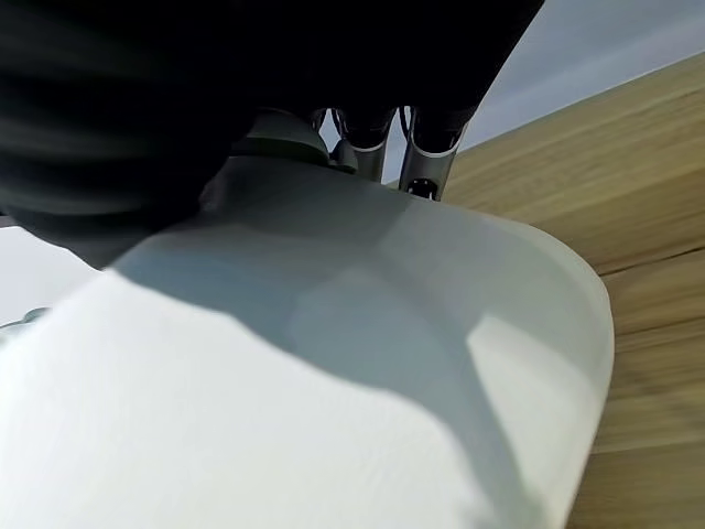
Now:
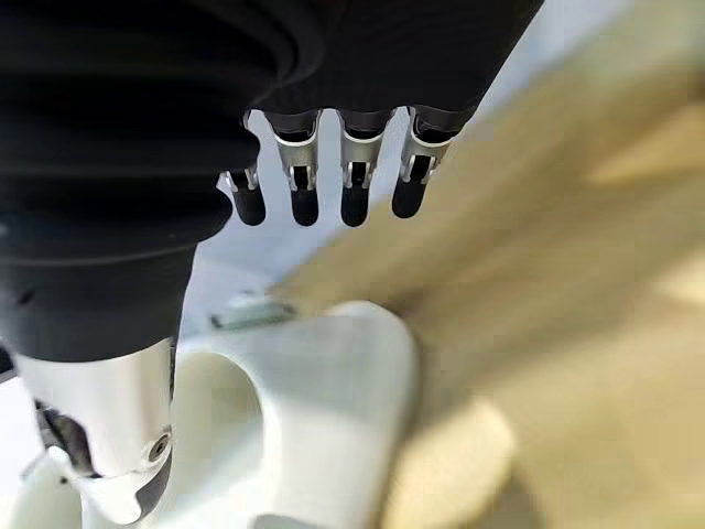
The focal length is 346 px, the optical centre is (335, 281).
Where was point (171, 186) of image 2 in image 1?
on the gripper
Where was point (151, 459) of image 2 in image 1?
moved
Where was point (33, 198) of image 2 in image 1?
moved
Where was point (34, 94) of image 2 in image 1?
on the gripper
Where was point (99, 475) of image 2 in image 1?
moved
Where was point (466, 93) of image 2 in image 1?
on the gripper
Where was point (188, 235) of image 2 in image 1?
on the gripper
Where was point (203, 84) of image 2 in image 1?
on the gripper
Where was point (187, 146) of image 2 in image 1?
on the gripper
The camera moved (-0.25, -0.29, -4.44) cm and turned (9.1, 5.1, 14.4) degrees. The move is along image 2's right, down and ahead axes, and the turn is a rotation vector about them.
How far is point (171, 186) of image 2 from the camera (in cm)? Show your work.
In image 1: it moves with the camera, so can't triangulate
Depth by eye ≈ 5.5 cm
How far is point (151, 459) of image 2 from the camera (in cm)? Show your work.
In image 1: it moved, so can't triangulate
Depth by eye ≈ 8.1 cm
